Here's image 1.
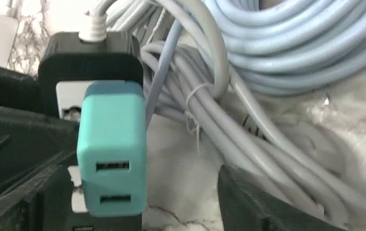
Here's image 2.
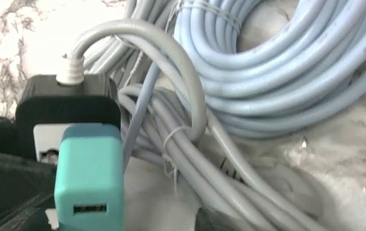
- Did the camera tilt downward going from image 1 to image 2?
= no
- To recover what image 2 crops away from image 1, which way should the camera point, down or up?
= down
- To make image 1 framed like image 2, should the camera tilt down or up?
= up
